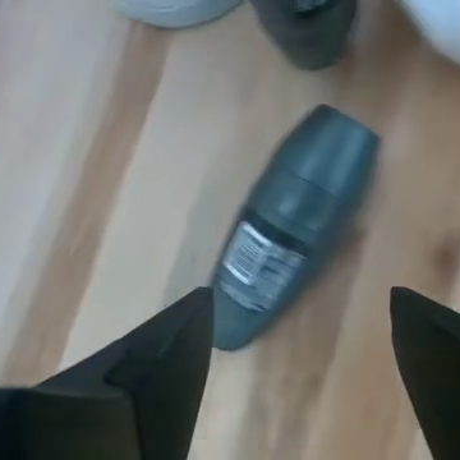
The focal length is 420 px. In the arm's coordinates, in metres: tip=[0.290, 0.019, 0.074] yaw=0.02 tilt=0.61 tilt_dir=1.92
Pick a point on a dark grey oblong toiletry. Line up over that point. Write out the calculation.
Dark grey oblong toiletry: pixel (307, 193)
Where the gripper would land: (335, 315)
Gap right in the image ≈ -0.007 m
Gap up in the image ≈ 0.047 m
Image right, in the arm's axes = (cos(yaw), sin(yaw)) = (cos(0.02), sin(0.02)) = (1.000, 0.020)
Image up, in the arm's axes = (-sin(yaw), cos(yaw)) = (-0.020, 1.000)
Move = gap right × image right + gap up × image up = -0.007 × (1.000, 0.020) + 0.047 × (-0.020, 1.000) = (-0.008, 0.047) m
New position = tip + move = (0.290, 0.019) + (-0.008, 0.047) = (0.282, 0.066) m
Distance to move = √((-0.008)² + 0.047²) = 0.048 m
Lined up already (within 0.02 m)? 0.048 ≥ 0.02, so no
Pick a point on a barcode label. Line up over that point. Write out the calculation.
Barcode label: pixel (249, 248)
Where the gripper would land: (335, 315)
Gap right in the image ≈ -0.031 m
Gap up in the image ≈ 0.026 m
Image right, in the arm's axes = (cos(yaw), sin(yaw)) = (cos(0.02), sin(0.02)) = (1.000, 0.020)
Image up, in the arm's axes = (-sin(yaw), cos(yaw)) = (-0.020, 1.000)
Move = gap right × image right + gap up × image up = -0.031 × (1.000, 0.020) + 0.026 × (-0.020, 1.000) = (-0.032, 0.025) m
New position = tip + move = (0.290, 0.019) + (-0.032, 0.025) = (0.258, 0.044) m
Distance to move = √((-0.032)² + 0.025²) = 0.041 m
Lined up already (within 0.02 m)? 0.041 ≥ 0.02, so no
